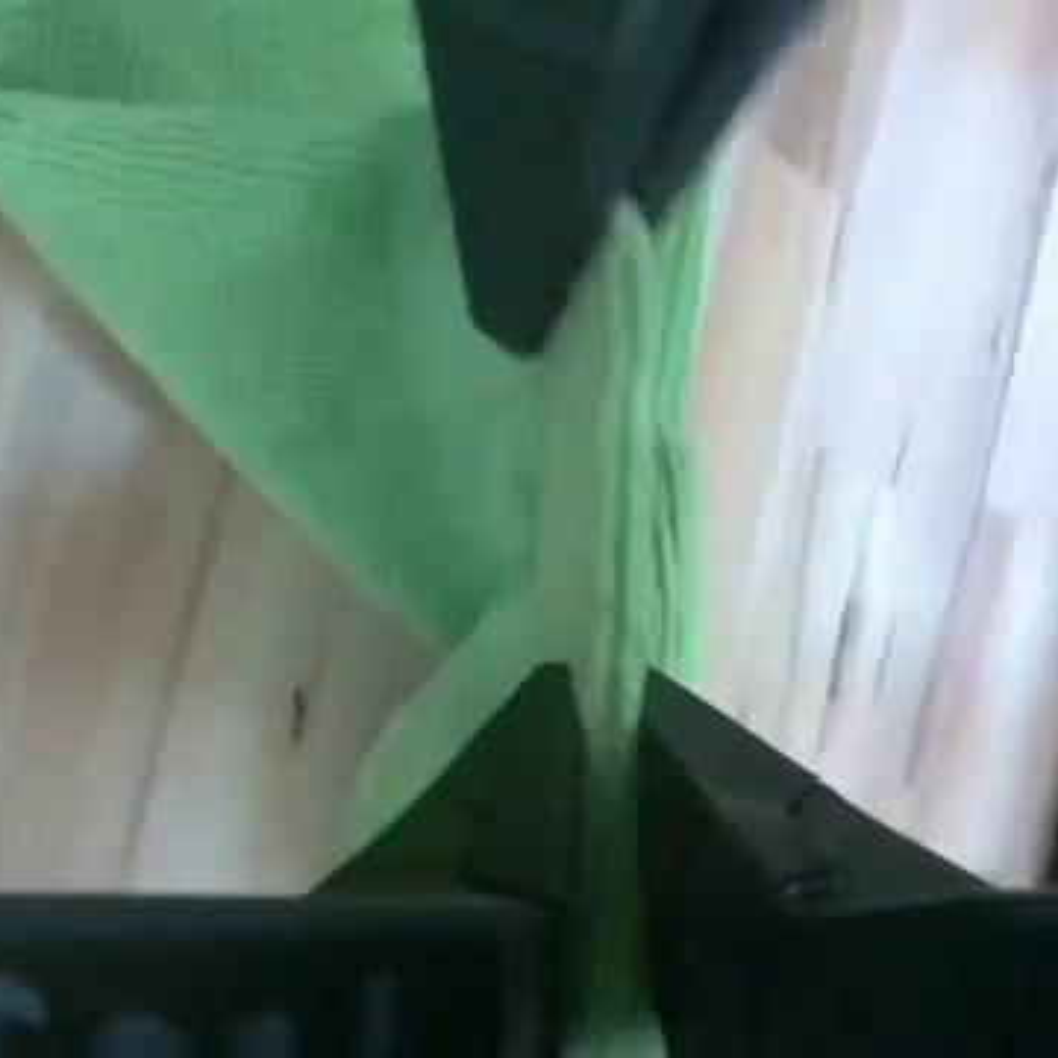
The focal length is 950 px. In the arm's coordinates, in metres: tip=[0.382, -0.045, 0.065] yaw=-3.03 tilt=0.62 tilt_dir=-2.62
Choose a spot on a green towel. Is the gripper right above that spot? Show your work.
Green towel: pixel (192, 136)
Where the gripper would land: (325, 586)
Offset right in the image: about -0.025 m
Offset up in the image: about 0.073 m
Image right, in the arm's axes = (cos(yaw), sin(yaw)) = (cos(-3.03), sin(-3.03)) = (-0.994, -0.111)
Image up, in the arm's axes = (-sin(yaw), cos(yaw)) = (0.111, -0.994)
Move = offset right * image right + offset up * image up = -0.025 * (-0.994, -0.111) + 0.073 * (0.111, -0.994) = (0.033, -0.070) m
Goal = tip + move = (0.382, -0.045) + (0.033, -0.070) = (0.415, -0.115) m
Length of the move = sqrt(0.033^2 + (-0.070)^2) = 0.077 m
Lined up (within 0.02 m)? 0.077 >= 0.02, so no
